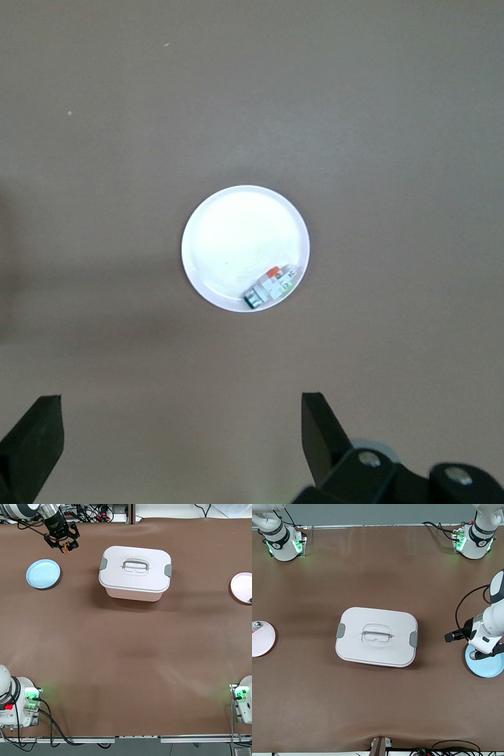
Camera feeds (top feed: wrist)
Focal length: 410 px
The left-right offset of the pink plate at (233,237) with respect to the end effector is five centimetres right.
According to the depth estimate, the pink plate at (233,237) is sixty centimetres from the camera.
